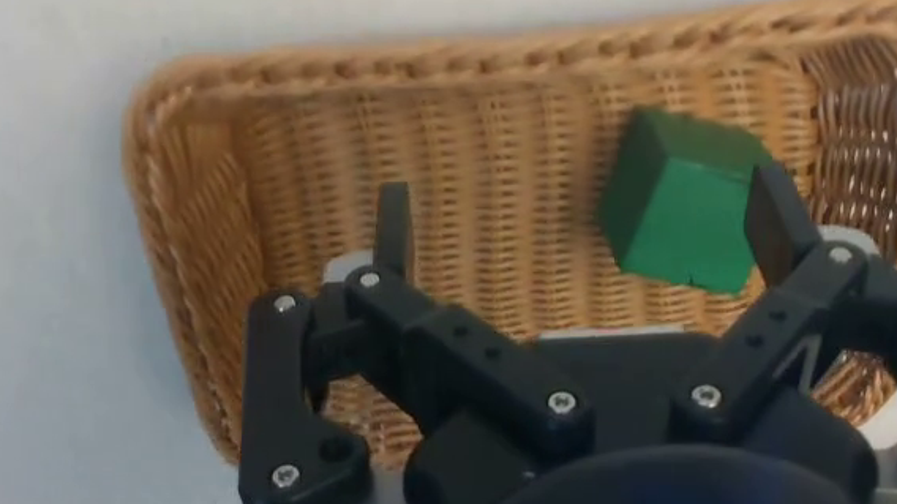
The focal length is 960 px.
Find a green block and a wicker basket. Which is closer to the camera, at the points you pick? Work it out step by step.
Green block: at (676, 225), depth ≈ 35.2 cm
Wicker basket: at (412, 59), depth ≈ 31.9 cm
Depths: 31.9 < 35.2
Closer: wicker basket
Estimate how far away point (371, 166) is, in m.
0.392
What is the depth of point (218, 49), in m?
0.374
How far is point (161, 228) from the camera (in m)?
0.346
